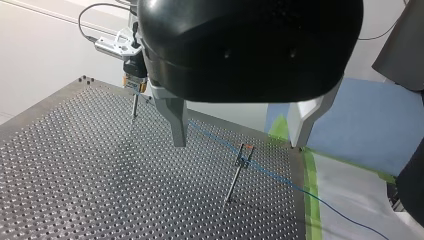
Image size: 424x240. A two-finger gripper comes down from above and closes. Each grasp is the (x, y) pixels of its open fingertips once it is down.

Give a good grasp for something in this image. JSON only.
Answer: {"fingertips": [[230, 151], [257, 161]]}

